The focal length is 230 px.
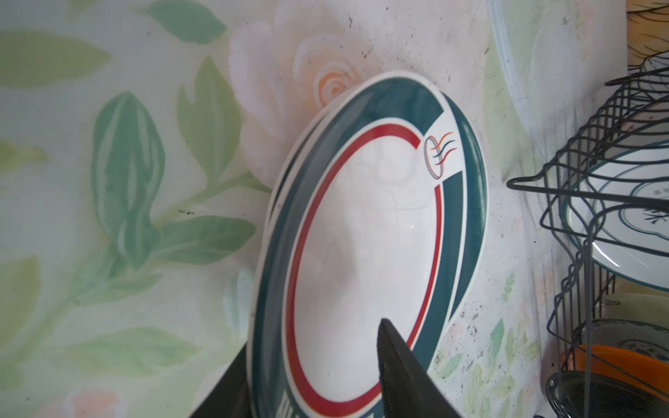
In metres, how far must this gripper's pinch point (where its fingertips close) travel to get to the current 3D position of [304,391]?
0.04

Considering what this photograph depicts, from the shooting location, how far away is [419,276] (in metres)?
0.17

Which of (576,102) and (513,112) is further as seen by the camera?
(576,102)

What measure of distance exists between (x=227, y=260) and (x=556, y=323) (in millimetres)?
475

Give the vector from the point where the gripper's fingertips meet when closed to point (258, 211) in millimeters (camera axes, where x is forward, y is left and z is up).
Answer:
(27, 34, 46)

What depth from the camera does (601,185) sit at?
27.2 cm

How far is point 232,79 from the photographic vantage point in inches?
4.26

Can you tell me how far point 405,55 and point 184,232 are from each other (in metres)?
0.16

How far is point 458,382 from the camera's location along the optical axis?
0.24 m

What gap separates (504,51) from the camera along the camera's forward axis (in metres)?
0.20

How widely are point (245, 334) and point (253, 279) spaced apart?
0.094ft

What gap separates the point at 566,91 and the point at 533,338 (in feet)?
0.97

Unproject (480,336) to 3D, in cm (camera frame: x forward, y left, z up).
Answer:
(24.9, -16.5, -13.4)

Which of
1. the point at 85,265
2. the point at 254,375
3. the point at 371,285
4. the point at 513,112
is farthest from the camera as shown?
the point at 513,112

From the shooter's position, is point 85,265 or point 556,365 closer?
point 85,265

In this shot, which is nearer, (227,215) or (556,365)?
(227,215)

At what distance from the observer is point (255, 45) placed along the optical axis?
11.1 centimetres

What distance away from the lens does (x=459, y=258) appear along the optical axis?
0.18m

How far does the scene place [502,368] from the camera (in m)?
0.28

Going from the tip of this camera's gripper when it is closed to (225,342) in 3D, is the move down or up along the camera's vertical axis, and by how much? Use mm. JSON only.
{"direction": "down", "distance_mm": 18}

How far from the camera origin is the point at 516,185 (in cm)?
21.7

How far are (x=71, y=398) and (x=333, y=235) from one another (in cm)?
12.6

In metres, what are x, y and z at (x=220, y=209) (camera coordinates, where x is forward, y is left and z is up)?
(0.113, 0.051, -0.004)

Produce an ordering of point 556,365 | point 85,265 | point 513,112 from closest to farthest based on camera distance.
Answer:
point 85,265 < point 513,112 < point 556,365

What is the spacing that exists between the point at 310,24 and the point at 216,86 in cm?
5.9

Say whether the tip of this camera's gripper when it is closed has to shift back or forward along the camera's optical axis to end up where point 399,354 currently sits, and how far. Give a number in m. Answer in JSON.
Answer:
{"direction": "back", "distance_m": 0.020}

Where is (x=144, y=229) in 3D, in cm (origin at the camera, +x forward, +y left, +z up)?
(10.0, 7.7, -1.1)
